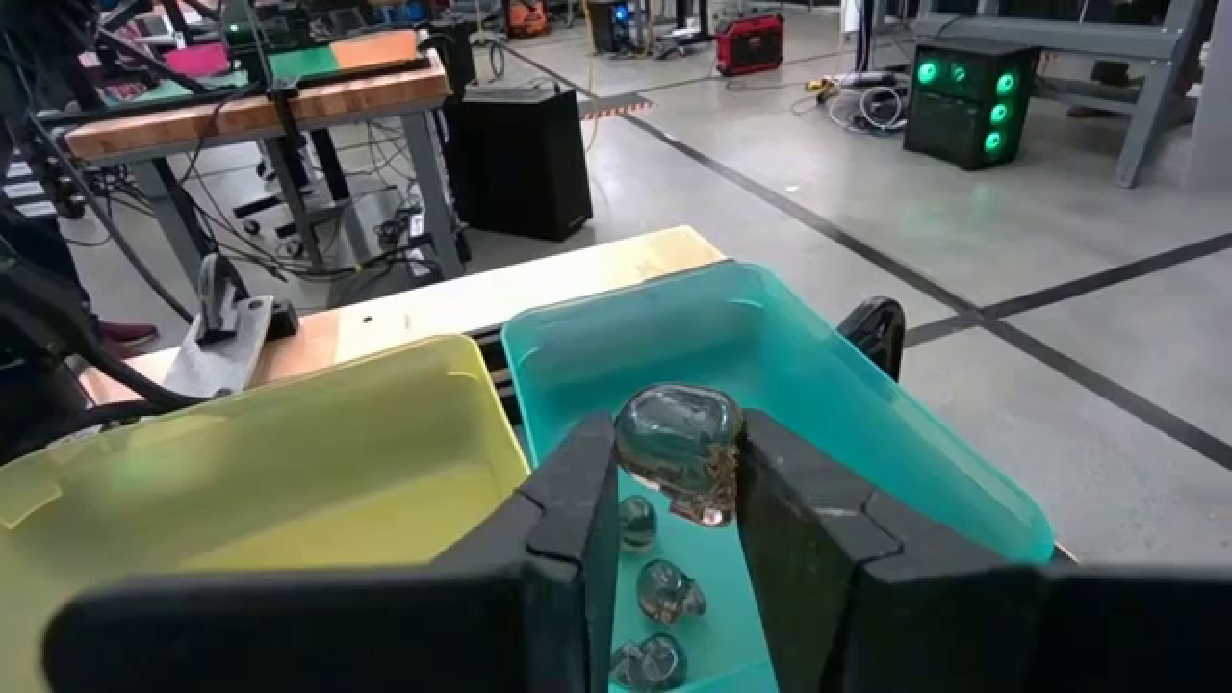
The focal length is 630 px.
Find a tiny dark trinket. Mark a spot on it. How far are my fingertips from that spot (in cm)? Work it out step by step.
Where the fingertips would meet: pixel (674, 449), depth ≈ 10.9 cm
Tiny dark trinket: pixel (640, 520), depth ≈ 24.1 cm
Ahead = object depth - fingertip depth = 24.1 - 10.9 = 13.2 cm
Right of the fingertips ≈ 0.0 cm
Down from the fingertips ≈ 5.0 cm
Straight-line distance = √(ahead² + right² + down²) = √(13.2² + 0.0² + 5.0²) = 14.1 cm
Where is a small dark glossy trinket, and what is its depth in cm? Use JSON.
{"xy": [651, 663], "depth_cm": 19.8}
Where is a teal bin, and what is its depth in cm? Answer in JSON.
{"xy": [713, 328], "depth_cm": 32.0}
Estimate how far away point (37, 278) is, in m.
0.270
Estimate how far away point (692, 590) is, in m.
0.220
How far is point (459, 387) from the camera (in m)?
0.284
